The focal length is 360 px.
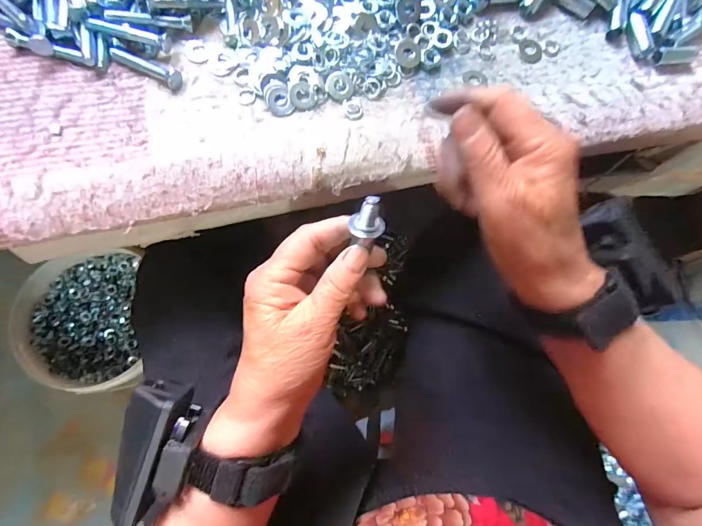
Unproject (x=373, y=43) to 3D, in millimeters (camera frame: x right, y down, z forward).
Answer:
(18, -179, 288)

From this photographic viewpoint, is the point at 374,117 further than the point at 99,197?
Yes

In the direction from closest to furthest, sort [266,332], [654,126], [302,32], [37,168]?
[266,332], [37,168], [302,32], [654,126]

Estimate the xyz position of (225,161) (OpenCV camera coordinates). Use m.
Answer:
(-0.090, -0.073, 0.254)

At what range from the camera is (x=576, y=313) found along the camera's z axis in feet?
0.666

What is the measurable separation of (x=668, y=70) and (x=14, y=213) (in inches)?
20.64

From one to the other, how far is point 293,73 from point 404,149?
105 mm

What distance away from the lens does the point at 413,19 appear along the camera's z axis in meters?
0.295

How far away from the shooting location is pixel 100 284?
55.5 cm

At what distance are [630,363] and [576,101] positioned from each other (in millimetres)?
213

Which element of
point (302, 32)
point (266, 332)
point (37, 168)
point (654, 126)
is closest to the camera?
point (266, 332)

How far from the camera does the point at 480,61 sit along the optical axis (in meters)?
0.303

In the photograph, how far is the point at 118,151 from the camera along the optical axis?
0.814 ft

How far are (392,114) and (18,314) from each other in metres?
0.579

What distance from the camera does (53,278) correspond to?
0.545 meters

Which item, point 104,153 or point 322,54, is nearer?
point 104,153

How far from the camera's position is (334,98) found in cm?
27.9

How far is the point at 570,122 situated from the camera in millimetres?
298

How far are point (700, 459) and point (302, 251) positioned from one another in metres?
0.260

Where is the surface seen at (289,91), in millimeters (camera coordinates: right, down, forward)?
(-48, -133, 274)

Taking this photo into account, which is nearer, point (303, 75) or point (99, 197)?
point (99, 197)

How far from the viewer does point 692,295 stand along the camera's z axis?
60.6 centimetres

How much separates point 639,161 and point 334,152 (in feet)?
1.532
